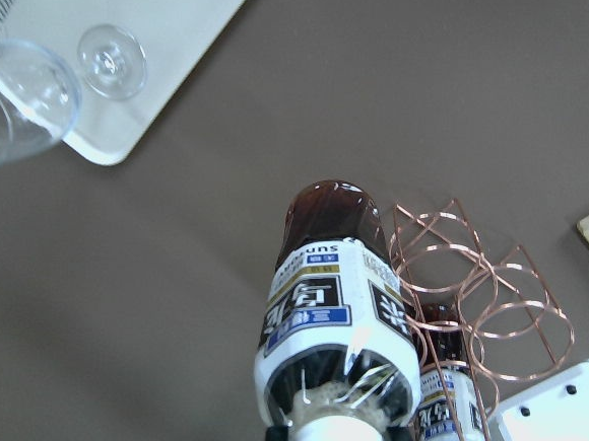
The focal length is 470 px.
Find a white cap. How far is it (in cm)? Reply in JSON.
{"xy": [339, 425], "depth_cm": 14.9}
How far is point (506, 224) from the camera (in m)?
0.487
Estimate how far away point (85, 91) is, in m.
0.482
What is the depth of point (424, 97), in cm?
44.3
